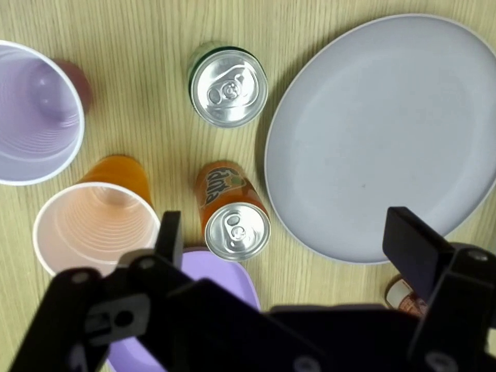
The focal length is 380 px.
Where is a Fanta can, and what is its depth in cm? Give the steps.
Pixel: (233, 212)
Edge pixels: (200, 218), (261, 203)
Span in pixels = √((261 - 200)² + (218 - 203)²) = 63 px
Actual span ≈ 4.9 cm
Distance from the camera = focal length × actual span / span in pixels = 380 × 4.9 / 63 = 29.6 cm
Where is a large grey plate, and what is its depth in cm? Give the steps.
Pixel: (393, 123)
Edge pixels: (292, 234), (484, 43)
Span in pixels = √((484 - 292)² + (234 - 43)²) = 271 px
Actual span ≈ 26.6 cm
Distance from the camera = focal length × actual span / span in pixels = 380 × 26.6 / 271 = 37.3 cm
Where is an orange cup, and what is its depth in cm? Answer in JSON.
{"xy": [97, 222], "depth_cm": 35.2}
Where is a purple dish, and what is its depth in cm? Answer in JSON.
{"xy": [203, 260], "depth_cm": 42.4}
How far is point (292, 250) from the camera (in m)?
0.437
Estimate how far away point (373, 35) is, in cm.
35.7
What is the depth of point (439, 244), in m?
0.127
